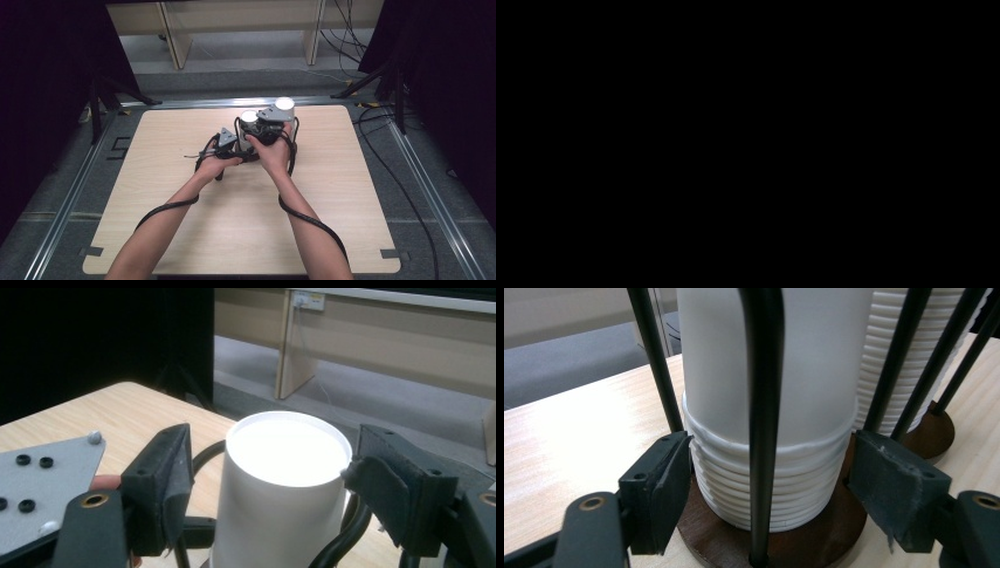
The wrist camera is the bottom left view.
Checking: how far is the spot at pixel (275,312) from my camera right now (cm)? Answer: 156.3 cm
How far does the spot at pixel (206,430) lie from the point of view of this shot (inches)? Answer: 15.5 in
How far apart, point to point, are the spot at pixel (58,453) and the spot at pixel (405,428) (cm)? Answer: 173.1 cm
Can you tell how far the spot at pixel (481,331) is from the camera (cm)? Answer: 106.8 cm
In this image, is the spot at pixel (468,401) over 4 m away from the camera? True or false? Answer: false
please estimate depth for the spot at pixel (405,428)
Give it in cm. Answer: 155.4 cm
